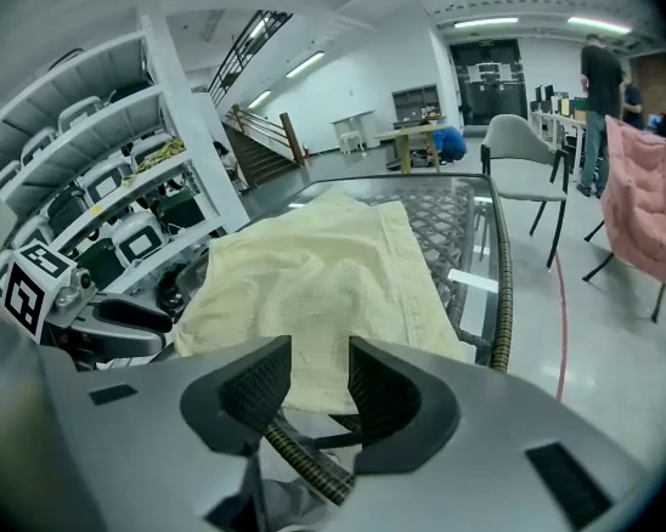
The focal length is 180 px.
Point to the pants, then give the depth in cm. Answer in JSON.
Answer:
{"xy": [316, 279], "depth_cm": 24.7}

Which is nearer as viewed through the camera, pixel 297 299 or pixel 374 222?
pixel 297 299

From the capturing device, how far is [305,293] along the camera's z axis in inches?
9.12

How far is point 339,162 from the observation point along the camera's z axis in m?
3.326

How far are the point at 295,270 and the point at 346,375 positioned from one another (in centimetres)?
15.8

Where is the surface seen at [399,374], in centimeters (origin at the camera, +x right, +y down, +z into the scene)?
(2.8, 4.6, 7.1)

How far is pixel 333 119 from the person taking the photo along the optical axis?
358.8cm

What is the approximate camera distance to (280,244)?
13.12 inches

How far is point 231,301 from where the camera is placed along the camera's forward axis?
252mm

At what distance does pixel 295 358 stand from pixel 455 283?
0.650ft

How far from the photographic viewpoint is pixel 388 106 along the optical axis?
2820 millimetres

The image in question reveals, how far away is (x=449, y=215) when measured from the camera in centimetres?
31.1

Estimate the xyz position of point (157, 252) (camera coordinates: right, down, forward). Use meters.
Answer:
(-0.996, -0.059, 0.785)

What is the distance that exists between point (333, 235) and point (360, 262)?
0.256 feet

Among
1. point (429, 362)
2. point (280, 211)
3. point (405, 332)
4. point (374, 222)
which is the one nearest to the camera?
point (429, 362)

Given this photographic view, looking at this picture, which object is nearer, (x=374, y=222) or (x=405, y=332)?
(x=405, y=332)

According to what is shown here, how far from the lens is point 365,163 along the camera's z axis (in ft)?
9.495

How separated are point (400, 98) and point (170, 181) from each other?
3938 mm
